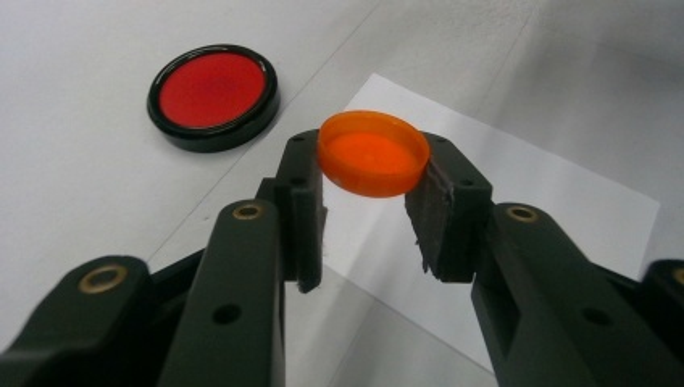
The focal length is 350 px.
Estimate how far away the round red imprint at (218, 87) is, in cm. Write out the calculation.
Physical size ≈ 5.4 cm
Opposite edges: (160, 107), (261, 73)
Size in pixels = √((261 − 160)² + (107 − 73)²) = 107 px
Depth = focal length × physical size ÷ size in pixels = 350 × 5.4 ÷ 107 = 17.7 cm
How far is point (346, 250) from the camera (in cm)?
14.7
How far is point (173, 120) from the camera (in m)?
0.171
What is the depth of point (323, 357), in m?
0.127
